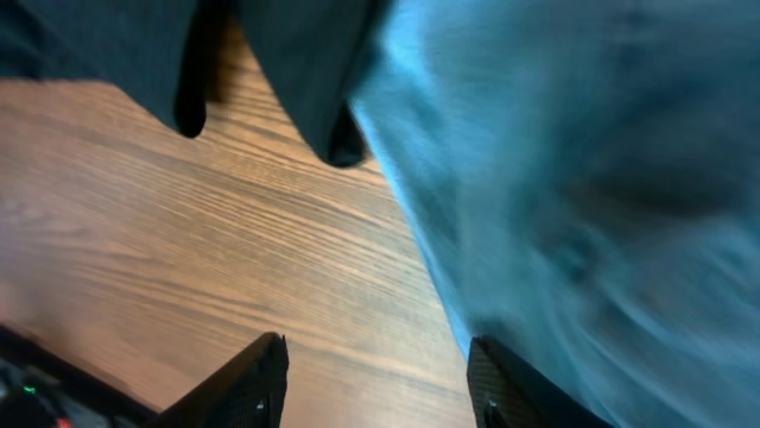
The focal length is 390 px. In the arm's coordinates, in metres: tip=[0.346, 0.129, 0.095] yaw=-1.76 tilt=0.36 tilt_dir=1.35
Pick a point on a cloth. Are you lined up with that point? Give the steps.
Cloth: pixel (558, 114)
Spot straight below the gripper: (450, 210)
Offset right in the picture ≈ 0.038 m
Offset up in the picture ≈ 0.045 m
Picture right, in the arm's axes = (cos(yaw), sin(yaw)) = (cos(-1.76), sin(-1.76)) = (-0.188, -0.982)
Picture up, in the arm's axes = (-sin(yaw), cos(yaw)) = (0.982, -0.188)
Move = offset right * picture right + offset up * picture up = 0.038 * (-0.188, -0.982) + 0.045 * (0.982, -0.188) = (0.037, -0.046) m
New position = tip + move = (0.346, 0.129) + (0.037, -0.046) = (0.383, 0.083) m
Length of the move = sqrt(0.037^2 + (-0.046)^2) = 0.059 m
Lined up (within 0.02 m)? 0.059 >= 0.02, so no
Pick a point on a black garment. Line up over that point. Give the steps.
Black garment: pixel (135, 43)
Spot straight below the gripper: (450, 210)
Offset right in the picture ≈ -0.180 m
Offset up in the picture ≈ 0.069 m
Picture right, in the arm's axes = (cos(yaw), sin(yaw)) = (cos(-1.76), sin(-1.76)) = (-0.188, -0.982)
Picture up, in the arm's axes = (-sin(yaw), cos(yaw)) = (0.982, -0.188)
Move = offset right * picture right + offset up * picture up = -0.180 * (-0.188, -0.982) + 0.069 * (0.982, -0.188) = (0.102, 0.164) m
New position = tip + move = (0.346, 0.129) + (0.102, 0.164) = (0.448, 0.293) m
Length of the move = sqrt(0.102^2 + 0.164^2) = 0.193 m
Lined up already (within 0.02 m)? 0.193 >= 0.02, so no
